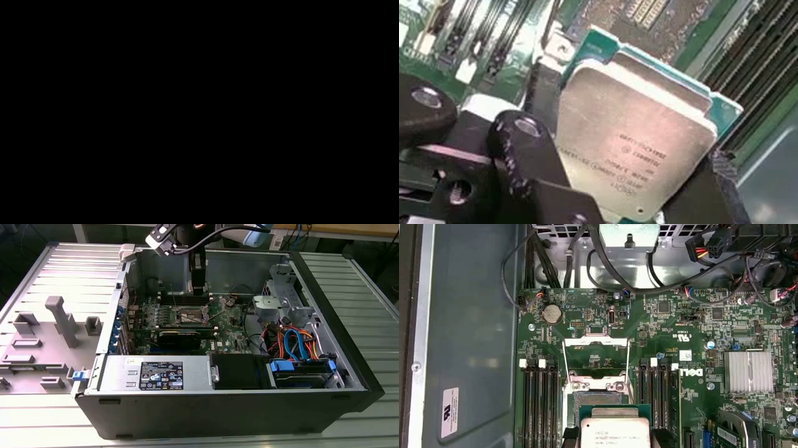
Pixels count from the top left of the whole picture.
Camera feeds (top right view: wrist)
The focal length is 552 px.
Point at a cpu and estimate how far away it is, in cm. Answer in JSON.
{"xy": [637, 145], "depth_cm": 14.6}
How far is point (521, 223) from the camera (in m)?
0.090
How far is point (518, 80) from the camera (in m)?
0.265
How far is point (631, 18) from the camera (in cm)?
24.3
